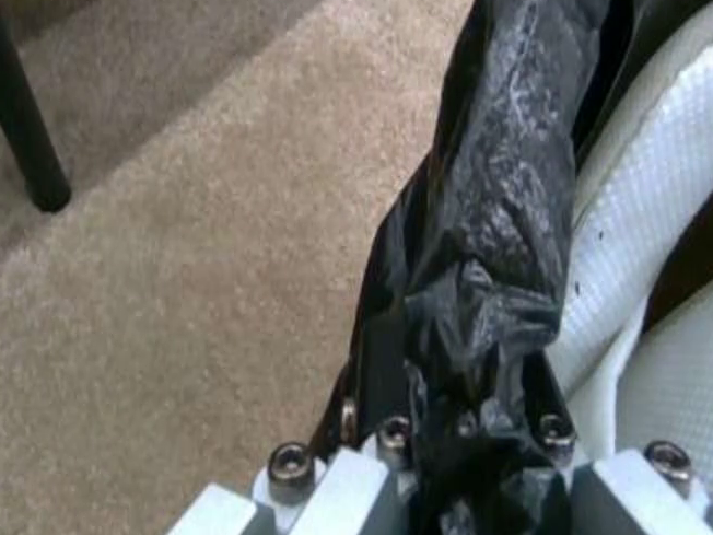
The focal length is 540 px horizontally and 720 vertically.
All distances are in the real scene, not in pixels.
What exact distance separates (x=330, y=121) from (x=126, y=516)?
299 mm

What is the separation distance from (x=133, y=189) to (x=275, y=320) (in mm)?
138

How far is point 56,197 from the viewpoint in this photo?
1.346 feet

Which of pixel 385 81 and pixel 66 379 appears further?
pixel 385 81

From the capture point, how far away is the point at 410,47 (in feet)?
1.860

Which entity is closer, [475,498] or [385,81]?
[475,498]

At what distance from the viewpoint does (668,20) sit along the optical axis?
0.495 feet

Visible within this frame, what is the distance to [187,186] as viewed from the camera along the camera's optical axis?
0.447m

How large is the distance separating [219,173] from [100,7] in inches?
6.66

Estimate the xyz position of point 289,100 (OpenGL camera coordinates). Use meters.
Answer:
(-0.061, 0.114, -0.504)

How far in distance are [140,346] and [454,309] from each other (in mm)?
334

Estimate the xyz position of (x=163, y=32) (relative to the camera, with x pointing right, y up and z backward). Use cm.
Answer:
(-17.4, 15.9, -50.5)

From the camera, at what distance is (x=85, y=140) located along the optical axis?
1.466ft

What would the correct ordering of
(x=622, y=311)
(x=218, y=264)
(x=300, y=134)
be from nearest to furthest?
(x=622, y=311), (x=218, y=264), (x=300, y=134)

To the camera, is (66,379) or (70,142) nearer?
(66,379)

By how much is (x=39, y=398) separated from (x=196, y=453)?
0.343ft

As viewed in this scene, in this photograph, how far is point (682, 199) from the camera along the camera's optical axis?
157 millimetres

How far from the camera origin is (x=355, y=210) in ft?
1.548

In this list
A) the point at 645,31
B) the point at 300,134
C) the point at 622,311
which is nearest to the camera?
the point at 645,31

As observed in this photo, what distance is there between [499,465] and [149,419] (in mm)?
329

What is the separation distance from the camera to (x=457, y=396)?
0.336 feet

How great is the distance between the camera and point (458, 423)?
0.100 metres

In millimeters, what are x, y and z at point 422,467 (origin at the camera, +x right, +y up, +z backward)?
(13, -28, -100)
